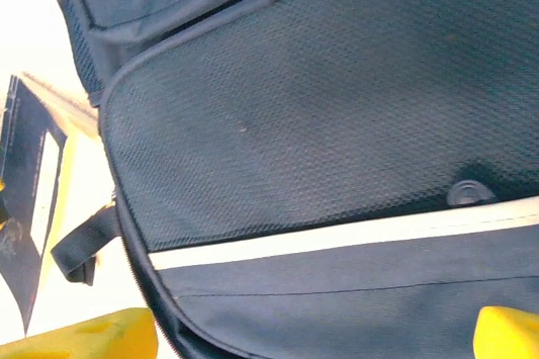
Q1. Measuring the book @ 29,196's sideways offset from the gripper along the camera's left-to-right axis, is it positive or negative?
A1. negative

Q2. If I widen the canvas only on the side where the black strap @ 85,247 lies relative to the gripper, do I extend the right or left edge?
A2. left

